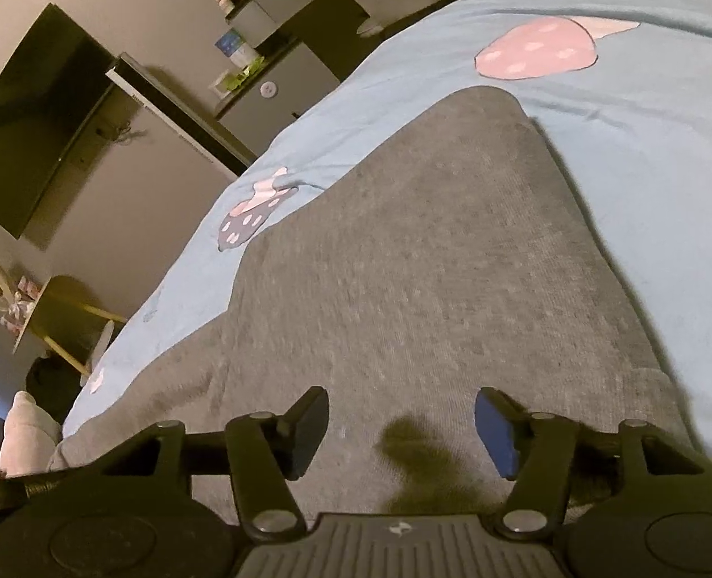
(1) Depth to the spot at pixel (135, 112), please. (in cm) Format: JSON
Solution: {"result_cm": 165.0}
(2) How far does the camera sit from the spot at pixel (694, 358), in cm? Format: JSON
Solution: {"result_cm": 12.1}
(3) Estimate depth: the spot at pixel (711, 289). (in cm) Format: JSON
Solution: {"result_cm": 12.8}
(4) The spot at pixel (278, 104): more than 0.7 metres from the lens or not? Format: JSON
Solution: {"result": true}
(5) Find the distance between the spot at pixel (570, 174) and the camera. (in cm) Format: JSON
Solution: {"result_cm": 21.2}
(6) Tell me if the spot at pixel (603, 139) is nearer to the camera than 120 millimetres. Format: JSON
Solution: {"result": false}
